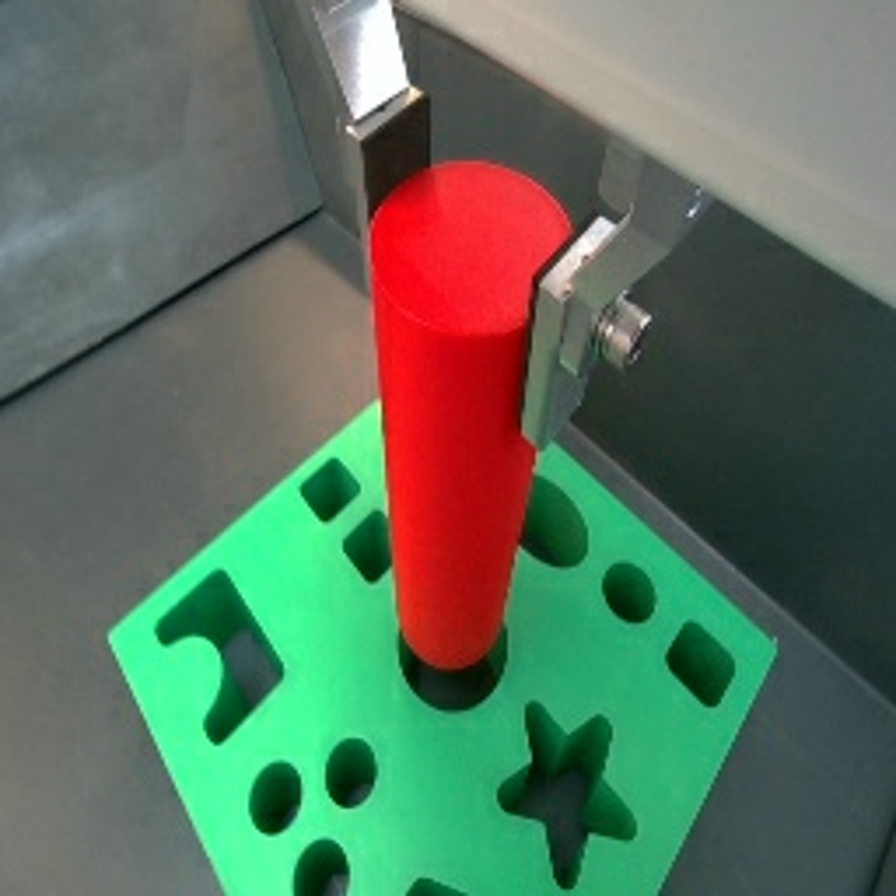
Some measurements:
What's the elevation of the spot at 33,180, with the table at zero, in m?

~0.076 m

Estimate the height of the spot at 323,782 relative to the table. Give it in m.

~0.049 m

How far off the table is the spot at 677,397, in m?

~0.058 m

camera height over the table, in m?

~0.289 m

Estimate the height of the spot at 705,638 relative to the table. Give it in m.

~0.045 m

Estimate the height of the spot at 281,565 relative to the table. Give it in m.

~0.048 m

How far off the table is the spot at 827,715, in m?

~0.000 m

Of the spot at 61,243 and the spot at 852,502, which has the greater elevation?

the spot at 852,502

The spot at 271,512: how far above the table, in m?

~0.048 m

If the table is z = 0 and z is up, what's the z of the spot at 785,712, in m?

~0.000 m

